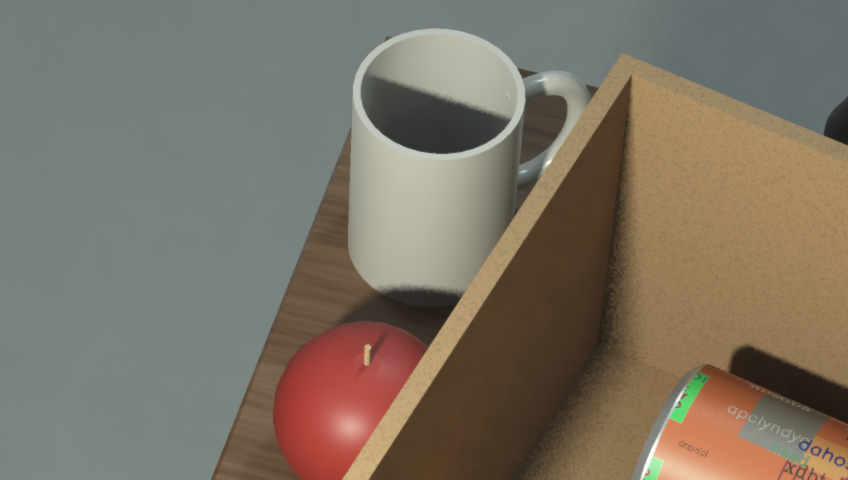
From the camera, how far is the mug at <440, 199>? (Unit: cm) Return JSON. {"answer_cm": 141}
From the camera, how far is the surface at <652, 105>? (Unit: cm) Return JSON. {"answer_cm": 133}
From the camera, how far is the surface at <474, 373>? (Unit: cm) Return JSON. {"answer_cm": 129}
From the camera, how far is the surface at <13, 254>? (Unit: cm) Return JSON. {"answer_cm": 255}
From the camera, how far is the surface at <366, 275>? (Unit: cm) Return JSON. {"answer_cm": 147}
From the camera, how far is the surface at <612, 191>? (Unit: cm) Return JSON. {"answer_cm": 137}
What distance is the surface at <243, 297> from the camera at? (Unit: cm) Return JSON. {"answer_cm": 253}
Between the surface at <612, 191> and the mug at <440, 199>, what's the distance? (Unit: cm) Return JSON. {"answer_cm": 8}
